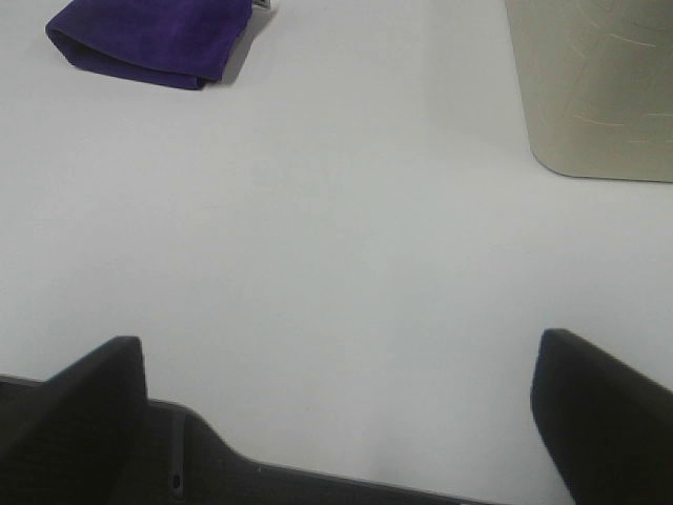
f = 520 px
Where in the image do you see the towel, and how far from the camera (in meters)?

<151, 38>, 0.51 m

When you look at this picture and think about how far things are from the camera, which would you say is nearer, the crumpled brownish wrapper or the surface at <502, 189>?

I can't see the crumpled brownish wrapper here.

